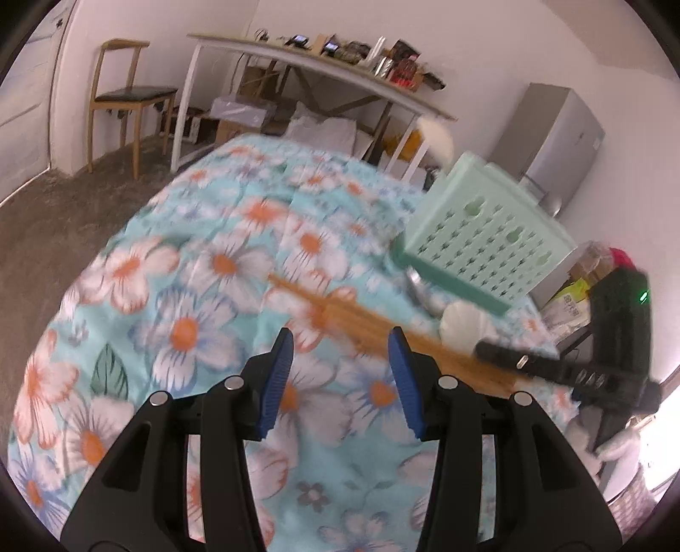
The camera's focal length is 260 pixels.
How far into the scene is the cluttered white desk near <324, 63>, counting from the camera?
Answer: around 0.754 metres
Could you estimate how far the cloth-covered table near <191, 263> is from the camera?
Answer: around 0.145 metres
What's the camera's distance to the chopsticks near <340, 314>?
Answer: around 0.179 metres
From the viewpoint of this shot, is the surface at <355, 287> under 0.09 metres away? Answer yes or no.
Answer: no
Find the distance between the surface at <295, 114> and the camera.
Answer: around 1.339 metres
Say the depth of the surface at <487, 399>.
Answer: around 0.067 metres
